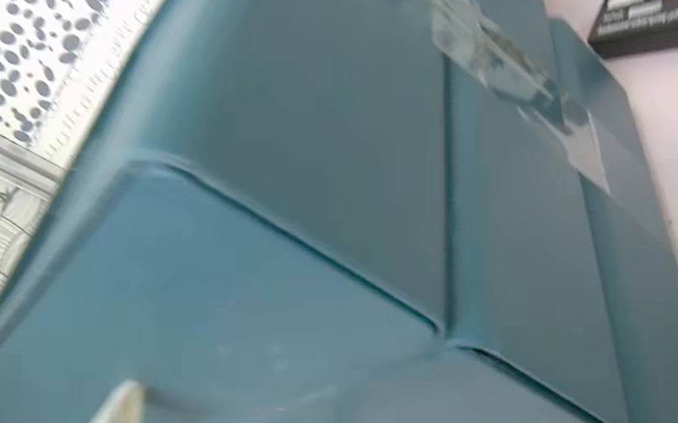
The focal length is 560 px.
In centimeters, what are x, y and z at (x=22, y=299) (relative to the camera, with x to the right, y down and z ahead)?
(-7.5, 1.9, 13.7)

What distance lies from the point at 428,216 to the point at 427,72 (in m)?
0.05

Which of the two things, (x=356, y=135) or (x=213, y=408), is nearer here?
(x=356, y=135)

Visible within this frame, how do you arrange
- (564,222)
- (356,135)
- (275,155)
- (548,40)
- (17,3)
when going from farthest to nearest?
(17,3), (548,40), (564,222), (356,135), (275,155)

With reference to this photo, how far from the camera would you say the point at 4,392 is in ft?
0.58

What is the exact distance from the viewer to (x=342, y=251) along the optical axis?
0.11 m

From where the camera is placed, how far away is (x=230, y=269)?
11.5 cm

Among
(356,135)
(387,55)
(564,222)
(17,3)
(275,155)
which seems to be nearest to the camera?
(275,155)

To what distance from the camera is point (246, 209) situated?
10.2 centimetres

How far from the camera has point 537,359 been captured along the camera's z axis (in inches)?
5.39

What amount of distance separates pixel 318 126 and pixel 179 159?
0.04 m

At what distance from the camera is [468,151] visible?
160 mm

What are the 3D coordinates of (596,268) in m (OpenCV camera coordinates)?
(0.086, 0.018, 0.184)

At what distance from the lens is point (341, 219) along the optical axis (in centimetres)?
11.5

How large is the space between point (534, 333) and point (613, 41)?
0.839 feet

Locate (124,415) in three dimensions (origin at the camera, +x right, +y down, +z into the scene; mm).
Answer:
(-57, 51, 154)

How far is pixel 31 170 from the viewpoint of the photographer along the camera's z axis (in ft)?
2.48

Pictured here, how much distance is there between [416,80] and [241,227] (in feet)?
0.26

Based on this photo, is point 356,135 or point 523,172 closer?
point 356,135

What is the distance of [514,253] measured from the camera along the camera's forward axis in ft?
0.49

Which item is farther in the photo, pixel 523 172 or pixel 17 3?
pixel 17 3

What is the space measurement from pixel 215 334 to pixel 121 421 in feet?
0.14

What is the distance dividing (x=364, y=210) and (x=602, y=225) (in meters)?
0.12
